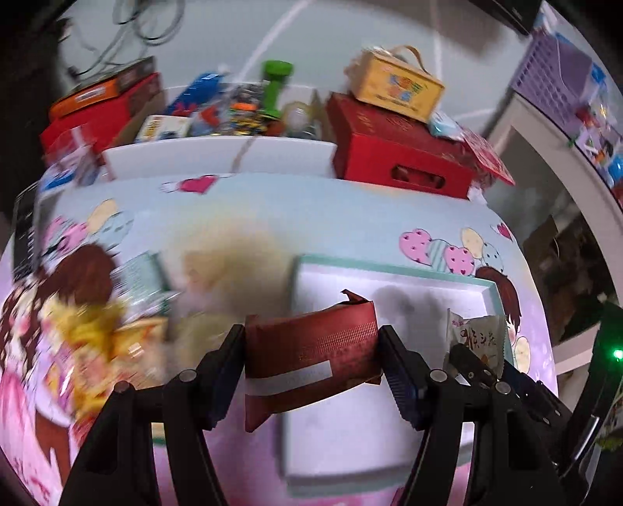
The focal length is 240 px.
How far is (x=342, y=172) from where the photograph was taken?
0.423 meters

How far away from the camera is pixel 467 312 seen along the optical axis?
0.902 ft

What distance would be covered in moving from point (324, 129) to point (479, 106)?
1.940 ft

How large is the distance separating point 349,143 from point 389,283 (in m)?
0.269

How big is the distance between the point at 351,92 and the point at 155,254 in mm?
595

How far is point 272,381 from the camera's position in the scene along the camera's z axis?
94mm

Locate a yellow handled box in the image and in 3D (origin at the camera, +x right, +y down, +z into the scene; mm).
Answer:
(397, 86), at (202, -420, 408)

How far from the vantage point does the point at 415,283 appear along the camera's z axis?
277 mm

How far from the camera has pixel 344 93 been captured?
0.508 metres

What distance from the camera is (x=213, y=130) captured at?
1.320 feet

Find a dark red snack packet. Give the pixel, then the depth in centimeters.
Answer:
(312, 350), 10.1 centimeters

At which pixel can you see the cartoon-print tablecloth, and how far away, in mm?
(351, 218), 321 mm

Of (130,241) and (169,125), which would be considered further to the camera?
(169,125)

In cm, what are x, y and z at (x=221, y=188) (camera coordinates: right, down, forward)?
(-12.2, -10.9, 30.2)

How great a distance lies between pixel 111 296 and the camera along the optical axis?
0.198 meters

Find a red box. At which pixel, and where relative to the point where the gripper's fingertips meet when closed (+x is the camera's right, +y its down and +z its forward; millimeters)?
[401,156], offset (177, -251, 274)

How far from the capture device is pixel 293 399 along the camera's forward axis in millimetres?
93

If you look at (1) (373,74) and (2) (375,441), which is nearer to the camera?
(2) (375,441)

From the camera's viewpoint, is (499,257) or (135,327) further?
(499,257)

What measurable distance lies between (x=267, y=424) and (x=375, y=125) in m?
0.521

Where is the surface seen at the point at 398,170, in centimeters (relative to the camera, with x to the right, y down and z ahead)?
(17.4, -19.2, 42.3)
